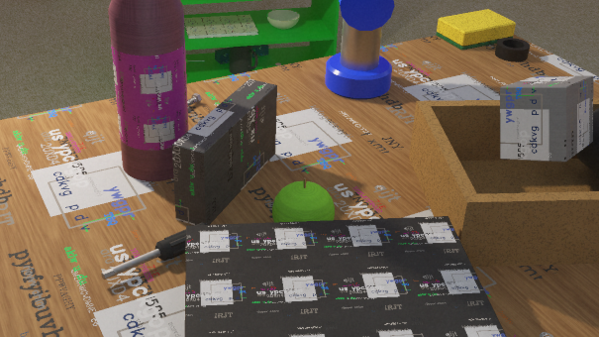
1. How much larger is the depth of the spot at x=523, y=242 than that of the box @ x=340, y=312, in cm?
Close to 12.5 centimeters.
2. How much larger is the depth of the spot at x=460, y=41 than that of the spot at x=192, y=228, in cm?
Close to 49.1 centimeters.
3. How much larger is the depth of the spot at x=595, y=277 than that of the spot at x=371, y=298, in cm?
Close to 11.5 centimeters.
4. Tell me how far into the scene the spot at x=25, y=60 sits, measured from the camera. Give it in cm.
The depth is 265.5 centimeters.
